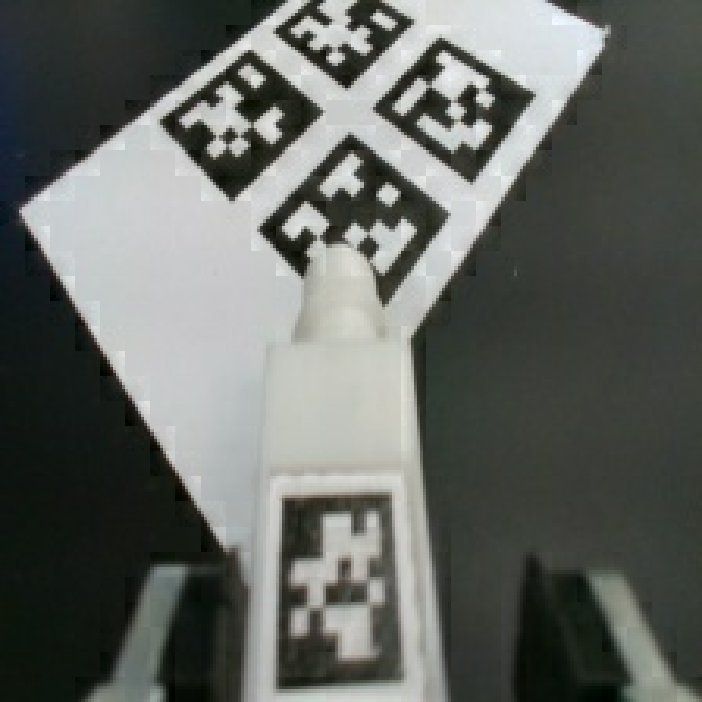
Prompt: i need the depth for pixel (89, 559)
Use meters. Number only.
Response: 0.12

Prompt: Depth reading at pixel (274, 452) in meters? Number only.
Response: 0.09

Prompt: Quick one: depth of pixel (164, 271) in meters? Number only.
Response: 0.17

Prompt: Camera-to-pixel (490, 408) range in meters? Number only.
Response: 0.14

